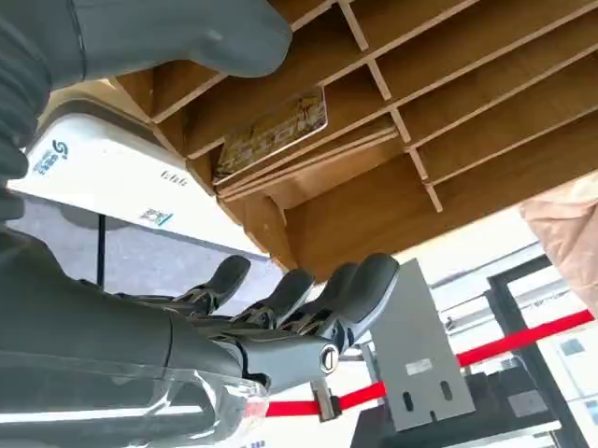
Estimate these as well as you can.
What is the distance between the camera and pixel (551, 309)?
A. 327.7 centimetres
B. 635.3 centimetres
Answer:
A.
Let me know the depth of pixel (115, 152).
A. 26.7 centimetres
B. 14.2 centimetres
C. 50.5 centimetres
D. 7.5 centimetres
Answer:
A.
Which one is closer up, the gold-brown patterned card seen at (271, 133) or pixel (461, 218)?
A. the gold-brown patterned card seen at (271, 133)
B. pixel (461, 218)
Answer:
A.
